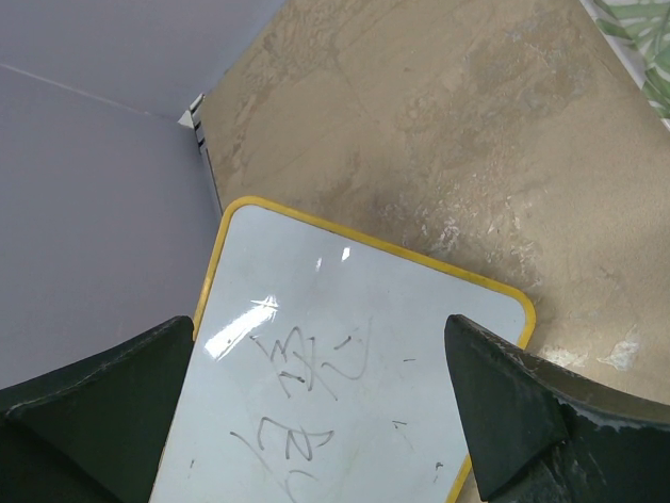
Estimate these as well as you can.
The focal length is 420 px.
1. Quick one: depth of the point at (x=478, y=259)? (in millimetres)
304 mm.
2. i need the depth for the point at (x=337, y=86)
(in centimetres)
40.8 cm.
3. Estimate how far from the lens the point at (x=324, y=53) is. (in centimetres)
42.4 cm.
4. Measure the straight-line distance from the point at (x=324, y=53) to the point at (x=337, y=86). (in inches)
1.8 in.
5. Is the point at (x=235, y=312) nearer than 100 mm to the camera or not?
No.
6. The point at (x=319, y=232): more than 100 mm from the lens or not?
Yes.
